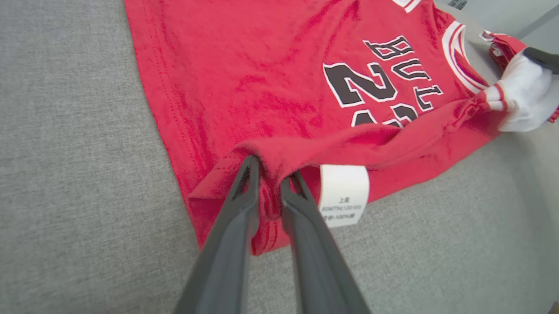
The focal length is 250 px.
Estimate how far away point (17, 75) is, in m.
0.130
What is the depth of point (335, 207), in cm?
11.4
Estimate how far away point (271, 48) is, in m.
0.204
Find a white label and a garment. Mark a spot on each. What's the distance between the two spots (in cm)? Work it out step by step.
White label: at (344, 178), depth ≈ 11.4 cm
Garment: at (304, 78), depth ≈ 20.2 cm
Gap in the image plane ≈ 7.1 cm
Depth gap = 20.2 - 11.4 = 8.8 cm
Total distance = sqrt(gap in the image plane^2 + depth gap^2) = sqrt(7.1^2 + 8.8^2) = 11.3 cm
